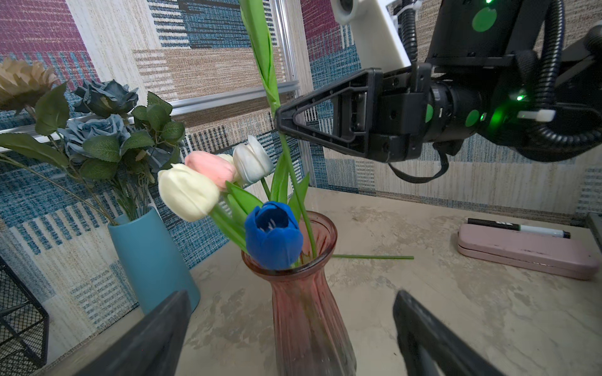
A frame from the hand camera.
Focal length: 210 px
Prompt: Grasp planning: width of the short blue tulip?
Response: 3.1 centimetres

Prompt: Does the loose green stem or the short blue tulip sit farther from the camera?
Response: the loose green stem

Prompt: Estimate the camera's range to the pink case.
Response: 36.5 centimetres

